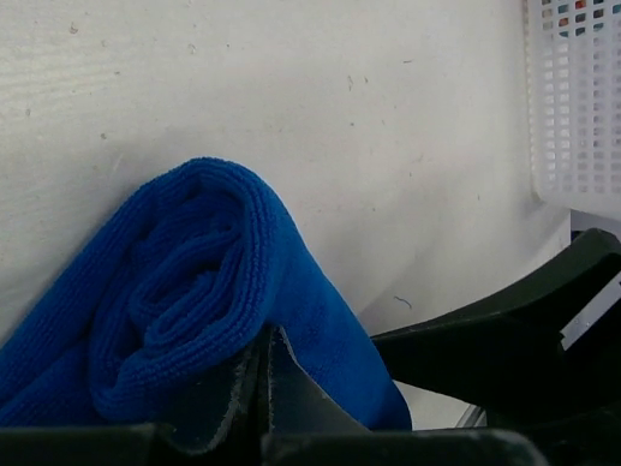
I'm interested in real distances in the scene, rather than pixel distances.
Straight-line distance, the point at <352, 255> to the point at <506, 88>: 265 mm.
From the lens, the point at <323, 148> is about 226 mm away.
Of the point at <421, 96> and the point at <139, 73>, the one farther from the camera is the point at <421, 96>.
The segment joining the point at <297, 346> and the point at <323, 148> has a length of 109 mm.
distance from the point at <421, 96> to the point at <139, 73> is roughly 196 mm
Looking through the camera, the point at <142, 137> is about 153 mm away.
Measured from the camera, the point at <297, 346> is 150 mm away.
